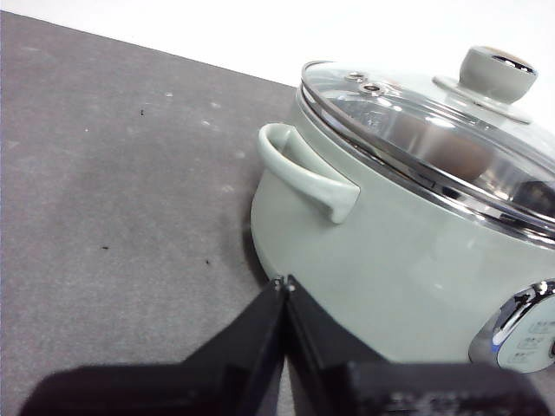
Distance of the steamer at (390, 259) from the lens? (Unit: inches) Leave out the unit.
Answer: 8.1
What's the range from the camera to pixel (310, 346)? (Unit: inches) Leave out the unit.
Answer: 3.3
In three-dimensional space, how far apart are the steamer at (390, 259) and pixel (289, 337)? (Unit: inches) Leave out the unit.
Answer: 4.4
